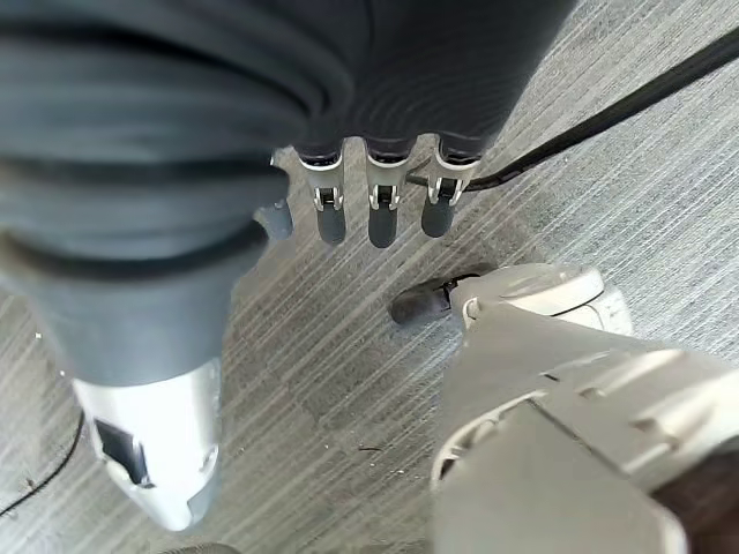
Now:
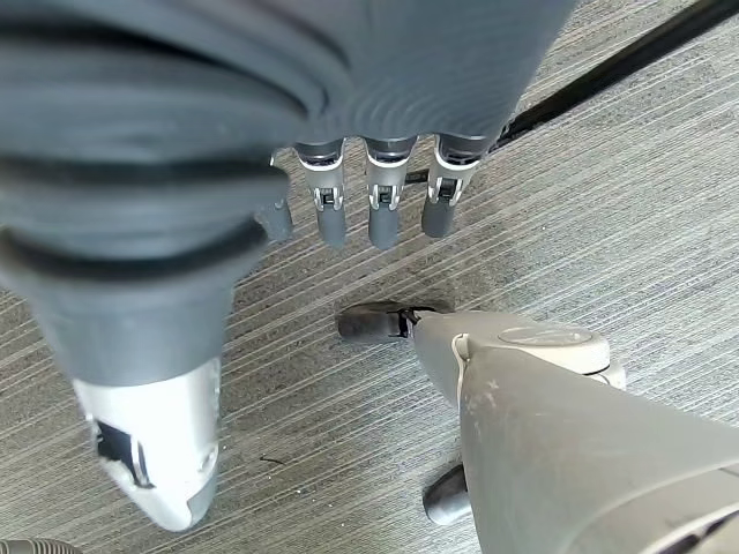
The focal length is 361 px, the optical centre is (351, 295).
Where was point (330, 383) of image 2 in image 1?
[401, 368]
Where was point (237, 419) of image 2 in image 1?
[330, 420]
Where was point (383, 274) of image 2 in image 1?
[419, 256]
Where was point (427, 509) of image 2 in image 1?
hidden
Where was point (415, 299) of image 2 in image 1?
[456, 270]
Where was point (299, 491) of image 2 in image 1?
[401, 471]
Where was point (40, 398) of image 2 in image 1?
hidden
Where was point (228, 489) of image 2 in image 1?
[340, 482]
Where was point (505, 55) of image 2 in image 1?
on the gripper
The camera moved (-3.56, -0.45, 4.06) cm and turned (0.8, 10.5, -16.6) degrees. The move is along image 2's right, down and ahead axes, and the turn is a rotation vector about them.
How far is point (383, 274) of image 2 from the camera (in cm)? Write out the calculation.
Same point in image 1: (419, 256)
Lens distortion: small
Corrected for the turn = (419, 256) rotated by (-0.8, -10.5, 16.6) degrees = (360, 273)
Parallax in x = 360 - 383 = -23 px
Pixels from centre = 360 - 351 = 9 px
Depth = (focal length * move right - pixels from centre * move ahead) / parallax = (361 * (-3.56) - 9 * 4.06) / (-23) = (-1285.16 - 36.54) / (-23) = -1321.7 / (-23) = 57.5 cm
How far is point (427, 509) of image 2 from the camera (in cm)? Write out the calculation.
Same point in image 1: hidden, so can't triangulate
Estimated depth ~ 58.8 cm
